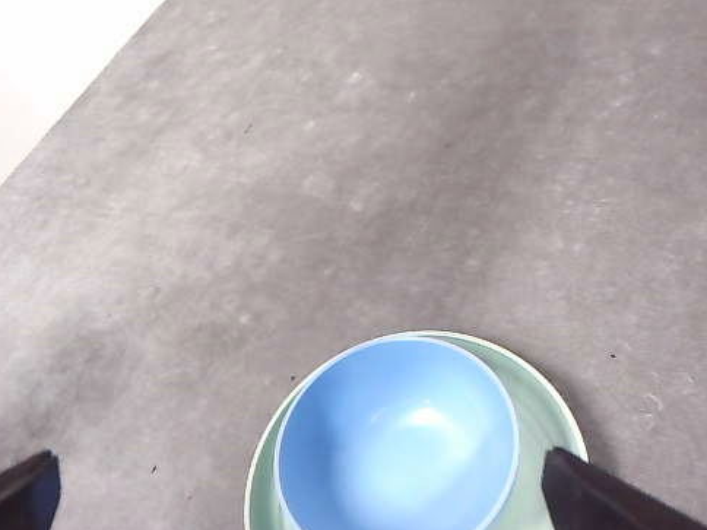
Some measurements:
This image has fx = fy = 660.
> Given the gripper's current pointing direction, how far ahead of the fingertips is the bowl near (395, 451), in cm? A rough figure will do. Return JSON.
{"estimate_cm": 24}
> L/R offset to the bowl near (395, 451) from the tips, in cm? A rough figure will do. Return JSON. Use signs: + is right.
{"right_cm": 6}
